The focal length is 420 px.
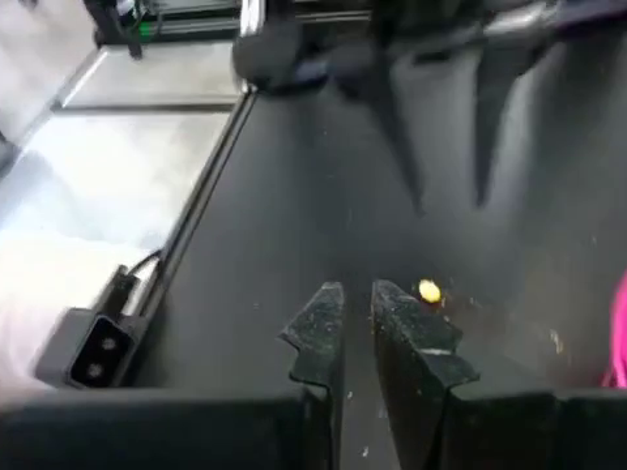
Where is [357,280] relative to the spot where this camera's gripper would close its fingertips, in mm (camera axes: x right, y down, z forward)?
(20, 14, 193)

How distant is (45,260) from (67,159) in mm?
1658

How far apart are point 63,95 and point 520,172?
2.62 metres

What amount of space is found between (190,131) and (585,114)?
1.77 m

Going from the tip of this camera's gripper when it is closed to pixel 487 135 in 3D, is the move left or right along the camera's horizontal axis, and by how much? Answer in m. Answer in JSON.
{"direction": "right", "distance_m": 0.070}

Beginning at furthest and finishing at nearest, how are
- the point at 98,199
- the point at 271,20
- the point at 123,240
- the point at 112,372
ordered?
the point at 98,199 → the point at 123,240 → the point at 271,20 → the point at 112,372

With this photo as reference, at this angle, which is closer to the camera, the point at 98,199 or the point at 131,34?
the point at 131,34

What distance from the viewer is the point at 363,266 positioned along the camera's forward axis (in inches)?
12.11

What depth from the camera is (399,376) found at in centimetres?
8.2

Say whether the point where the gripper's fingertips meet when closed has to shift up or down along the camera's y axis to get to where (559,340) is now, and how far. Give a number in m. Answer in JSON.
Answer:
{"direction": "down", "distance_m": 0.045}

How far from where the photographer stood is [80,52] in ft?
8.52

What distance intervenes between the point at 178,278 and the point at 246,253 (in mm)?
56

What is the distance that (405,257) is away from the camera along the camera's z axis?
0.31 meters

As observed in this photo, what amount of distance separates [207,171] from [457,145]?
0.23 metres

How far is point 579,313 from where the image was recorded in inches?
10.23

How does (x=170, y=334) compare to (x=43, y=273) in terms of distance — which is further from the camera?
(x=43, y=273)

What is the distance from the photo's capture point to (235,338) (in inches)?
11.55

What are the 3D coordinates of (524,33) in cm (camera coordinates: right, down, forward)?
(9.4, -9.0, 18.7)

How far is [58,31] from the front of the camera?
2844 millimetres

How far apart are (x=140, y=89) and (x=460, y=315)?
2.32 metres

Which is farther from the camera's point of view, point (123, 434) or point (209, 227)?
point (209, 227)

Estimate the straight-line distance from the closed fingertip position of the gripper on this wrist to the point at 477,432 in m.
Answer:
0.06

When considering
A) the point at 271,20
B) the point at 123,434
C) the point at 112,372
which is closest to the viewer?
the point at 123,434

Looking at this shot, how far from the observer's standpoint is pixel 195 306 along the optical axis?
1.033 feet

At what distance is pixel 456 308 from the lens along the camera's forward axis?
276 mm

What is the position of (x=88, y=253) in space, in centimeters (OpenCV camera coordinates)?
(-30.2, 2.5, 56.6)

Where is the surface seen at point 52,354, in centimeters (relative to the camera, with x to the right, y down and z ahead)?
(-15.4, 7.1, 25.0)
